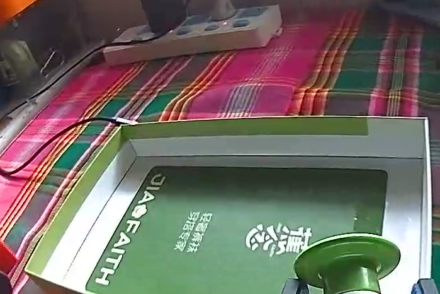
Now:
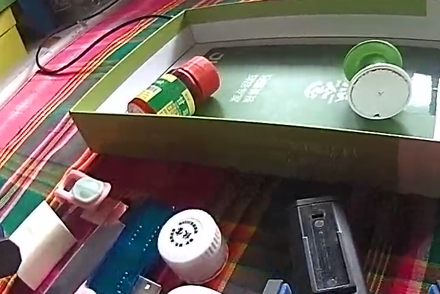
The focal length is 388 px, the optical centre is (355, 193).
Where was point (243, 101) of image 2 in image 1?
[187, 250]
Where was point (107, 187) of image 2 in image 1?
out of view
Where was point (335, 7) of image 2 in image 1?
[271, 128]
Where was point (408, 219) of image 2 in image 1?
out of view
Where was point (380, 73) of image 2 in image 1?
hidden
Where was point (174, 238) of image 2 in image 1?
out of view
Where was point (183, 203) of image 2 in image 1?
out of view
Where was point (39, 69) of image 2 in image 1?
out of view
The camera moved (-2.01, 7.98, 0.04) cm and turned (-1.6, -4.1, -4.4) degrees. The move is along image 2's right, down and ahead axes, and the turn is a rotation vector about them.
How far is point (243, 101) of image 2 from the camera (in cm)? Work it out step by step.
In image 1: (187, 250)
Lens distortion: too large to triangulate
Depth by eye ≈ 23.3 cm
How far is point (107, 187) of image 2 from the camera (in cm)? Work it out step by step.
In image 1: out of view, so can't triangulate
Depth by eye ≈ 16.9 cm
